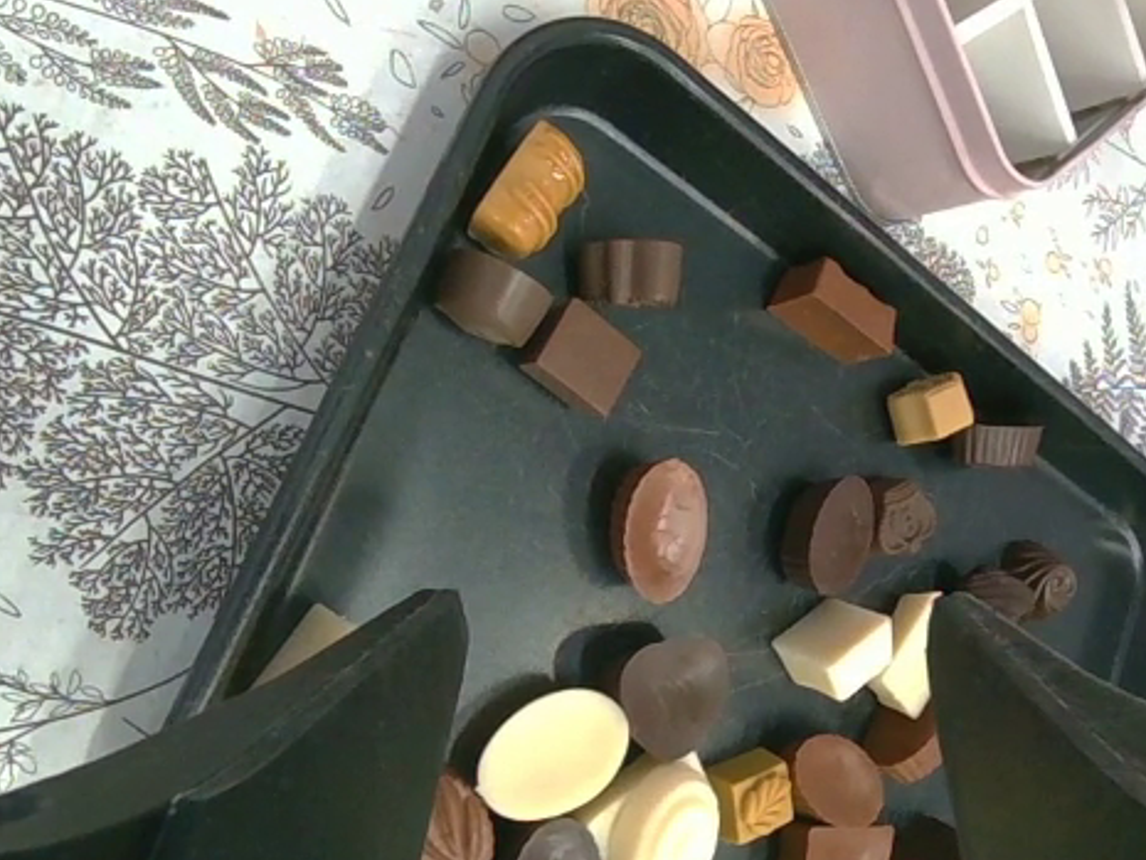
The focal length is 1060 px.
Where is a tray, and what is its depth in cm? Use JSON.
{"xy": [449, 481], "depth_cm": 25.8}
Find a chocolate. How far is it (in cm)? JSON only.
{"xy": [659, 503], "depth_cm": 27.3}
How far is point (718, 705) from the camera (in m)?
0.28
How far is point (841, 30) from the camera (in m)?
0.30
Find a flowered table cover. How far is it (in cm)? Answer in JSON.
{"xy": [65, 99], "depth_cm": 20.9}
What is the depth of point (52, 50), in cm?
20.8
